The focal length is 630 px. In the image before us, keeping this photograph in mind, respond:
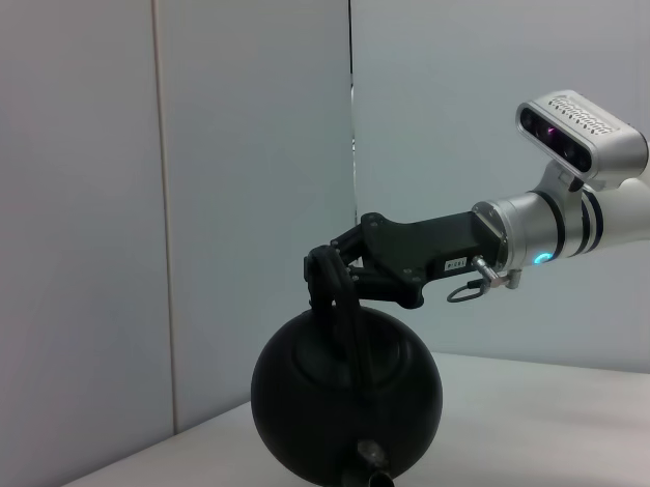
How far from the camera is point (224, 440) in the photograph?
23.78 inches

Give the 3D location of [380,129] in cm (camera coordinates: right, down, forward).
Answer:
(8.2, -16.8, 92.4)

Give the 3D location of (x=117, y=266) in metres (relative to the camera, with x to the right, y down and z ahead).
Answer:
(-0.185, 0.021, 0.565)

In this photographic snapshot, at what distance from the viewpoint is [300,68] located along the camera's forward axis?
0.818 meters

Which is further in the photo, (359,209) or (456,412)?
(359,209)

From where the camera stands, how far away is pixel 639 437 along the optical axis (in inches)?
22.69

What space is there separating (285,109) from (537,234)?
419mm

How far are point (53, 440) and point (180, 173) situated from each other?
269 millimetres

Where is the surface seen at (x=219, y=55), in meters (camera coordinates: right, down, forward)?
(-0.114, -0.203, 0.682)

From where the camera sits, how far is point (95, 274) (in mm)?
545

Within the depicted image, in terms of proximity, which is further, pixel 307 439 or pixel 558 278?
pixel 558 278

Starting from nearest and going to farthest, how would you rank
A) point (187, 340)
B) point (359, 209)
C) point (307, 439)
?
point (307, 439)
point (187, 340)
point (359, 209)

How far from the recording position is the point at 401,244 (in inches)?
17.85

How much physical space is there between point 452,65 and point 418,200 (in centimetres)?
18.9

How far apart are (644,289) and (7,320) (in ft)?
2.287

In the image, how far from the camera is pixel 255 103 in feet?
2.418

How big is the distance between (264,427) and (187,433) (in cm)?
25.9

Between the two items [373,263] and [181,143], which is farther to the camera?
[181,143]

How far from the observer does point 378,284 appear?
0.440 m

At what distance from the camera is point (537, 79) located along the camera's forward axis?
2.667 ft

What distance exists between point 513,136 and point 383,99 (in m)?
0.196

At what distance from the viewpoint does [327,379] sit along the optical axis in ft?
1.287

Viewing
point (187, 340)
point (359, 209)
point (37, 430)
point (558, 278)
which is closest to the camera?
point (37, 430)
